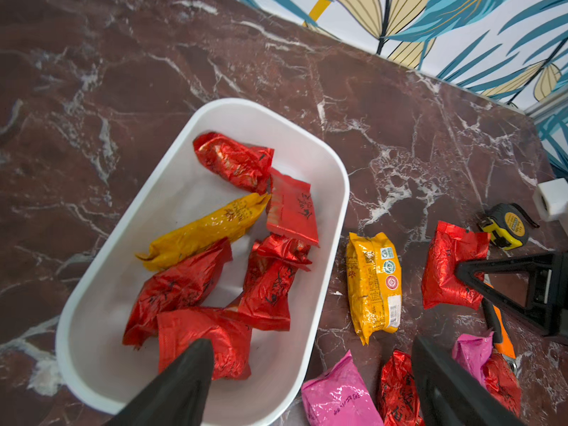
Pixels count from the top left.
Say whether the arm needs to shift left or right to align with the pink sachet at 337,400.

Right

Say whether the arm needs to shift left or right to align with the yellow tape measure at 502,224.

Right

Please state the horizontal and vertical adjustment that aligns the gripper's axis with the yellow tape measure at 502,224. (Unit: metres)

Right: 0.318 metres and down: 0.108 metres

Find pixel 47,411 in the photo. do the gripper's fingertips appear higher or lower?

Higher

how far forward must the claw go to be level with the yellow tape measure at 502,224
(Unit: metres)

0.282 metres

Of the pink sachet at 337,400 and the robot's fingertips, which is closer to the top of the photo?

The robot's fingertips

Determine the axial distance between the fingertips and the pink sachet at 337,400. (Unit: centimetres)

5.4 centimetres

